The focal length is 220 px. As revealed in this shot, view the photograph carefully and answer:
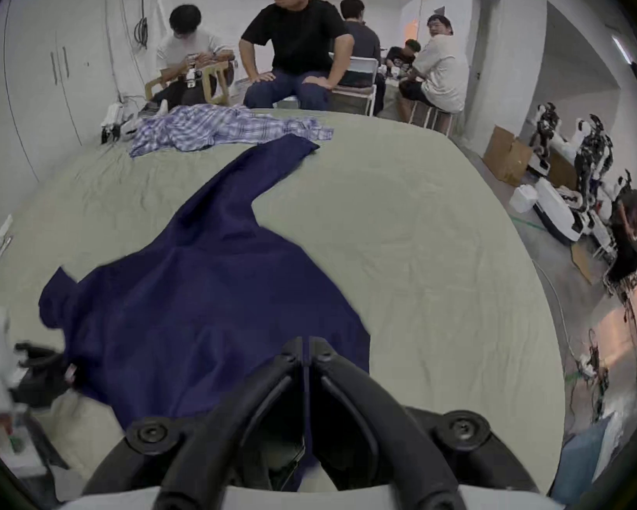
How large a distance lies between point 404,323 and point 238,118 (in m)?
0.70

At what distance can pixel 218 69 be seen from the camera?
99.2 cm

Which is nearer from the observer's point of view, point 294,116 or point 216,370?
point 216,370

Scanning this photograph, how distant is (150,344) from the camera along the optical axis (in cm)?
17.9

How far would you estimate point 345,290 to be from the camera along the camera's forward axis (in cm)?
27.3

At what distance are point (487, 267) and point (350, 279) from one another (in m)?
0.25

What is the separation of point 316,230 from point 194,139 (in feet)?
1.73

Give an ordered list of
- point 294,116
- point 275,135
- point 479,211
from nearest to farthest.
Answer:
point 479,211
point 275,135
point 294,116

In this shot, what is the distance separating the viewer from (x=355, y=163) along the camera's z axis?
48.4 centimetres

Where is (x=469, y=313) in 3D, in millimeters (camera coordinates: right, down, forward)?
(210, 83, 256)

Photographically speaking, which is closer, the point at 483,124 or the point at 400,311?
the point at 400,311

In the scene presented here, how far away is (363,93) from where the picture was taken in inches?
55.71

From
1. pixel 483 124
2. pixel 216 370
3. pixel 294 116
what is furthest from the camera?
pixel 483 124

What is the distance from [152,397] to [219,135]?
644 mm

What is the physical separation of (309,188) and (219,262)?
0.729ft

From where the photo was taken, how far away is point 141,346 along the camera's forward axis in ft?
0.57

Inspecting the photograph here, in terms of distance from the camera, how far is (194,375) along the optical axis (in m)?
0.18

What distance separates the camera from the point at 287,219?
347 mm

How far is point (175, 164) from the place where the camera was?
0.46m

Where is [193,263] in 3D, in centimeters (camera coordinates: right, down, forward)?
(-16.6, 1.3, 26.3)

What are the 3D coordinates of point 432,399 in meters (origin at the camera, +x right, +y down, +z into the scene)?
(0.126, 0.159, 0.188)

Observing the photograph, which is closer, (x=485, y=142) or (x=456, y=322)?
(x=456, y=322)

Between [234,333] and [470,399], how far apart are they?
0.28 meters
